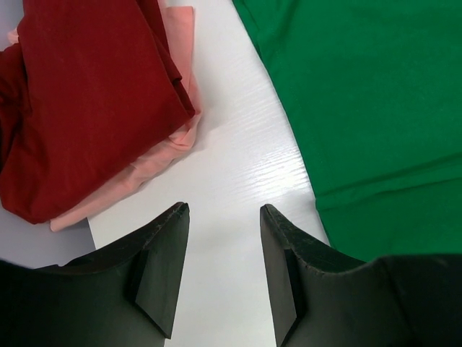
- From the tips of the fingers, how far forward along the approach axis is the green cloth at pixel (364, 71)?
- About 127 mm.
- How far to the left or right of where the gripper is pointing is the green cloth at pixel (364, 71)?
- Right: 113 mm.
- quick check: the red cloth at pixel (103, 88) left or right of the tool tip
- Left.
